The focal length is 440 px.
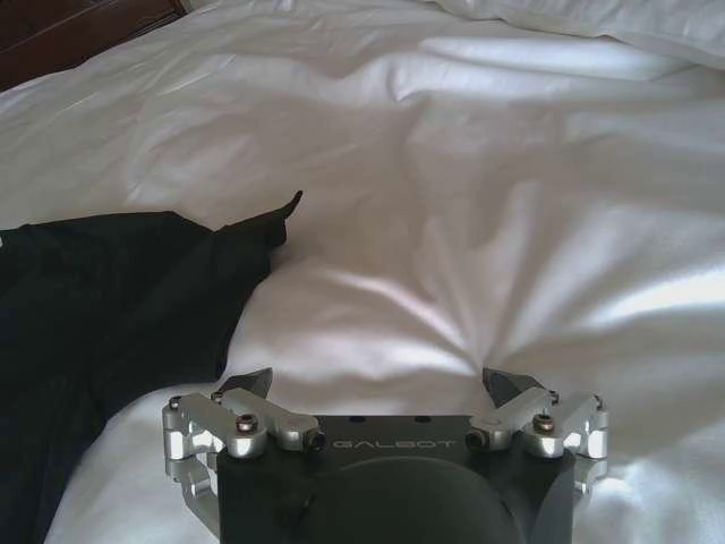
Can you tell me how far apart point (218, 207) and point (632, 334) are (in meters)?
0.329

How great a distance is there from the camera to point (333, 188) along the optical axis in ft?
1.143

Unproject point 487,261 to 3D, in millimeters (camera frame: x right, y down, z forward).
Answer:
(70, -8, 240)

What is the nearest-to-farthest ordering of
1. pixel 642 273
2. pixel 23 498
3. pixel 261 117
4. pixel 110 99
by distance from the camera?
pixel 642 273 → pixel 23 498 → pixel 261 117 → pixel 110 99

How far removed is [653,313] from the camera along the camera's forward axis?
18.9cm

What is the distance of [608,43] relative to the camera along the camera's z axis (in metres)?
0.318

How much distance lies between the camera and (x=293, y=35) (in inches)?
26.56

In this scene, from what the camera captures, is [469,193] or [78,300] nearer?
[469,193]

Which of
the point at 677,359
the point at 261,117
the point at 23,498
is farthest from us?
the point at 261,117

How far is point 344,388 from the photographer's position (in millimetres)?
220

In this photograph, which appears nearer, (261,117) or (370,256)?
(370,256)

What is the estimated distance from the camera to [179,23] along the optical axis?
119.0cm

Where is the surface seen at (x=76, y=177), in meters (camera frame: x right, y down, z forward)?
(-0.352, -0.123, 0.551)

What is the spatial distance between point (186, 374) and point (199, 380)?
0.034 ft

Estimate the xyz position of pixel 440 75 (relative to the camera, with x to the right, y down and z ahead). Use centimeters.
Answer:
(7.2, -17.5, 38.6)

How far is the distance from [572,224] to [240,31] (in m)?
0.744

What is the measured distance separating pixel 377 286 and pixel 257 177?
0.674ft

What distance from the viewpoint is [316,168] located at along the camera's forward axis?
1.241 feet

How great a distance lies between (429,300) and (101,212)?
0.387 metres

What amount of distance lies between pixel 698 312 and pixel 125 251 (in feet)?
1.338

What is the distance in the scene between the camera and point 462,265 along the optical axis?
24.5 cm

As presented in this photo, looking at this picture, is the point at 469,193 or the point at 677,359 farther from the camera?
the point at 469,193

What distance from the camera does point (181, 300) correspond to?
0.285 meters
